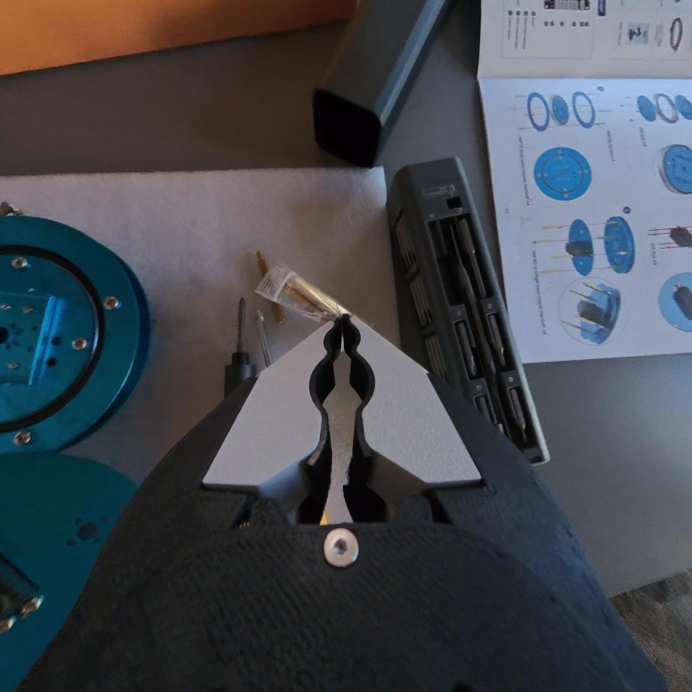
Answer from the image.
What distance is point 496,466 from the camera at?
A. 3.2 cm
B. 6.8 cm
B. 6.8 cm
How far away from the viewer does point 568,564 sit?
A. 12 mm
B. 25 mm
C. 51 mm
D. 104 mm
C. 51 mm
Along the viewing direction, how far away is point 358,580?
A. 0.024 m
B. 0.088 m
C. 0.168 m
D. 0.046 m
D. 0.046 m
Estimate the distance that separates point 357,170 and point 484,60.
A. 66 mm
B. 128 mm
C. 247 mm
B. 128 mm
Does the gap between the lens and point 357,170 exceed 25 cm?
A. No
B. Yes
A. No
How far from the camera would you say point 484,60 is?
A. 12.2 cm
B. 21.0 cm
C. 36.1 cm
B. 21.0 cm
